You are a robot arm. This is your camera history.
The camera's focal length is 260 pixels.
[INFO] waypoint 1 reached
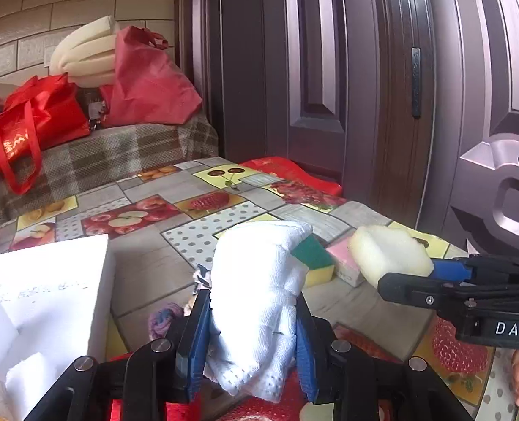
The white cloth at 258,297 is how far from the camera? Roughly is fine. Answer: ~90 mm.
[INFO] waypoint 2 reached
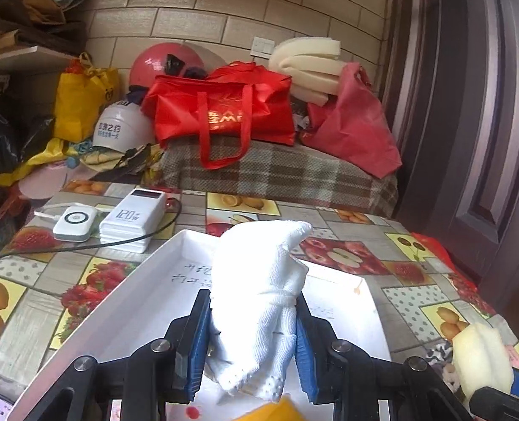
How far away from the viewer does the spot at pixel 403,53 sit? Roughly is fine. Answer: ~761 mm.
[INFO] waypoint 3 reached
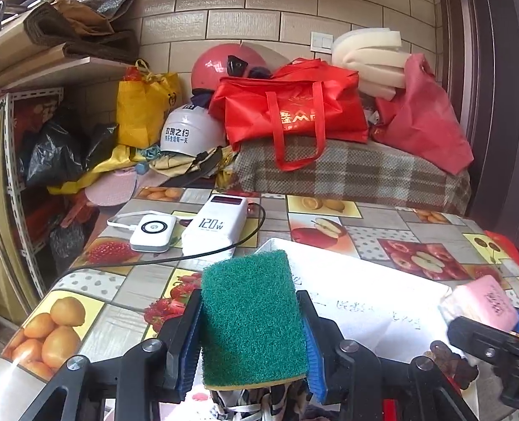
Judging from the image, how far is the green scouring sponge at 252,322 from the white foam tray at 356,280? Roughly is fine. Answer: ~234 mm.
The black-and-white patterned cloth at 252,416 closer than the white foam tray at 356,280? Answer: Yes.
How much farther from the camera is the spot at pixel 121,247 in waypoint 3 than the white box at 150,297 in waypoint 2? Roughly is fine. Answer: 89 mm.
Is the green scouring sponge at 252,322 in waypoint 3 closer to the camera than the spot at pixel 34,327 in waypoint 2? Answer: Yes.
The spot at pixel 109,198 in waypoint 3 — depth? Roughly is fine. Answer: ~671 mm.
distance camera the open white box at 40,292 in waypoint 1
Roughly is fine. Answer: ~213 mm.
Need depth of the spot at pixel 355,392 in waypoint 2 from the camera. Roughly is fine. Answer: ~52 mm.
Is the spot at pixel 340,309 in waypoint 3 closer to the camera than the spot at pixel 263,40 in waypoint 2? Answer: Yes.
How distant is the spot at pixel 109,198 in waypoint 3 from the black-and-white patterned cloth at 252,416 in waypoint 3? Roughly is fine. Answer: ~740 mm.
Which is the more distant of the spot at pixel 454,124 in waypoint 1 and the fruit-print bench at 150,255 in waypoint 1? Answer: The spot at pixel 454,124 in waypoint 1.
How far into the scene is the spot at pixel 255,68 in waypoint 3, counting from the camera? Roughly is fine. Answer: ~689 mm.
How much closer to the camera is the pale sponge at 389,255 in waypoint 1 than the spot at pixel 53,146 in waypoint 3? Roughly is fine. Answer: 459 mm.
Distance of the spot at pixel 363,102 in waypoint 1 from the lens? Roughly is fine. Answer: ~594 mm.
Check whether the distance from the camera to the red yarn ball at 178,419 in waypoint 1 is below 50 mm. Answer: No.
